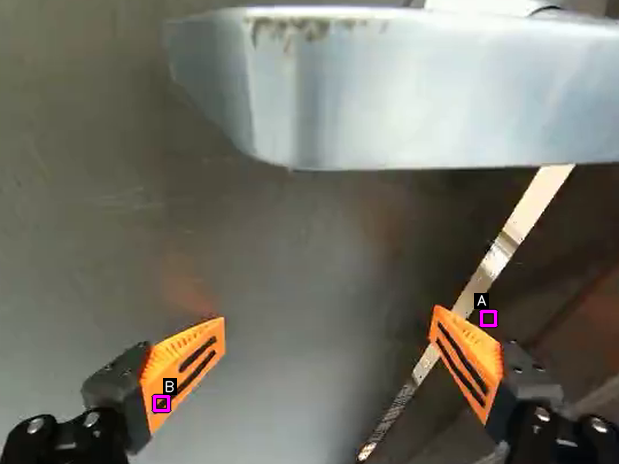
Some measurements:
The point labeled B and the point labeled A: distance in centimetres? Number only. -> 21.5
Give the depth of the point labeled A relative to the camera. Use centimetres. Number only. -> 19.4
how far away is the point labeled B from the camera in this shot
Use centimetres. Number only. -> 11.8
